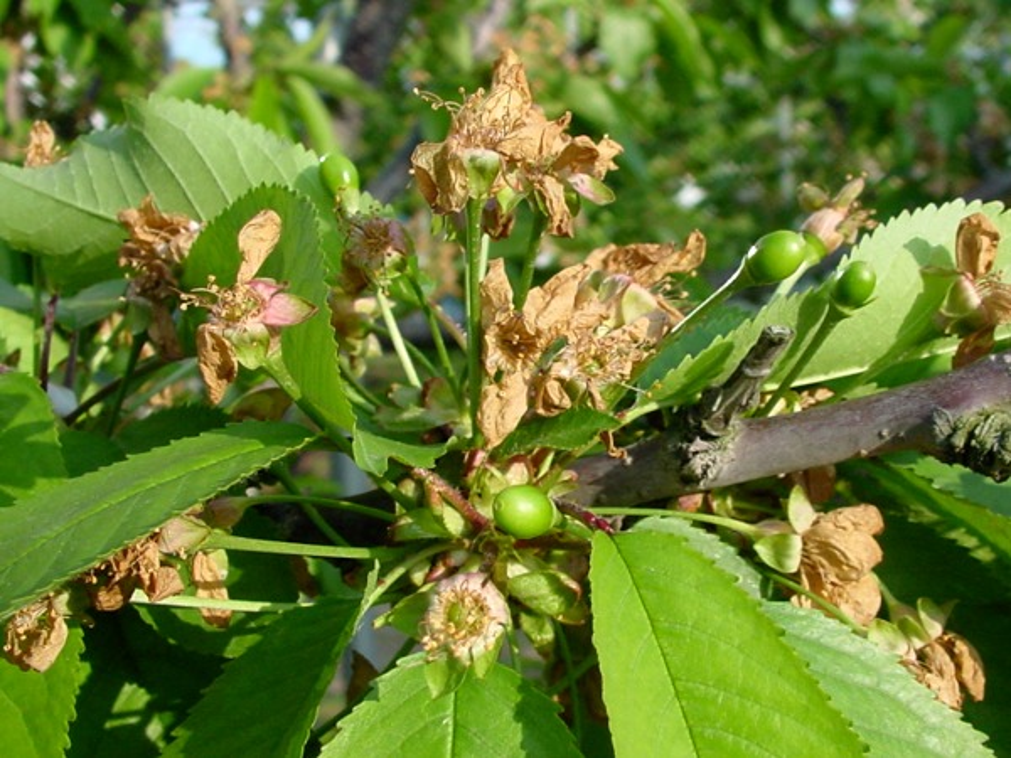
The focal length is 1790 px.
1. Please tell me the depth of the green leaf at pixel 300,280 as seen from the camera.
Roughly 24.3 cm.
